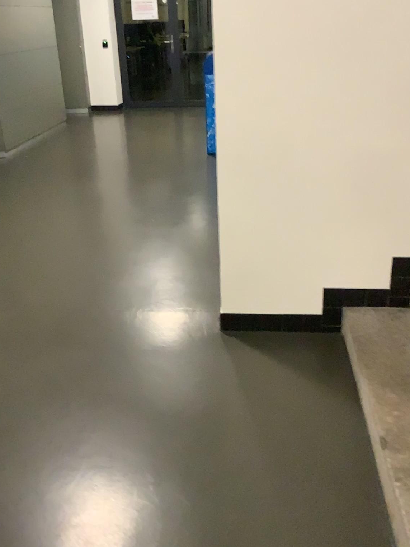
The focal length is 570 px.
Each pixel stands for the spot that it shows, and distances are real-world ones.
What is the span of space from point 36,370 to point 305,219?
136 centimetres

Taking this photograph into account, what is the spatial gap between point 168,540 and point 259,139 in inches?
60.5

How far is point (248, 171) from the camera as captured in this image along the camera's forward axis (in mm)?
2444

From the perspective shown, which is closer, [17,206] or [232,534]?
[232,534]

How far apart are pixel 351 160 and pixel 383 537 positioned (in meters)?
1.43

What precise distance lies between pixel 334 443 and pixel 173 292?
1423 mm

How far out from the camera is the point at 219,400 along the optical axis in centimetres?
231

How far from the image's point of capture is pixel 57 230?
163 inches

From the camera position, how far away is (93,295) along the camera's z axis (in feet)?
10.6

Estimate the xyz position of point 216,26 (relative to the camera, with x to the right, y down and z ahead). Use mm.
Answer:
(46, -983, 2230)

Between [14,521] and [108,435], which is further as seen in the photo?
[108,435]

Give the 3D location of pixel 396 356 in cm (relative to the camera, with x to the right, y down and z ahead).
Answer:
(76, 33, 228)

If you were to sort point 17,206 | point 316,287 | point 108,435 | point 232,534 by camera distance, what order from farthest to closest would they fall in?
point 17,206
point 316,287
point 108,435
point 232,534

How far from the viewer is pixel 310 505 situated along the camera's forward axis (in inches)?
71.5

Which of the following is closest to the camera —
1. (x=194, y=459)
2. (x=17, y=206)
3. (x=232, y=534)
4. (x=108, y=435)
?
(x=232, y=534)

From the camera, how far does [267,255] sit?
8.52 ft

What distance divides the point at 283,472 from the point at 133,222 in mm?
2706

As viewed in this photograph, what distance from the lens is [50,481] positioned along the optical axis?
1.97m

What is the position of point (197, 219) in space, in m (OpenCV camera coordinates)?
(-0.05, -0.41, 4.36)

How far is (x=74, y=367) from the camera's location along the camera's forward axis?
2.57 m

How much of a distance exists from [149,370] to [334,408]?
0.81m

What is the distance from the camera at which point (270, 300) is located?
270 cm

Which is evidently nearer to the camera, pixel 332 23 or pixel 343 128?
pixel 332 23
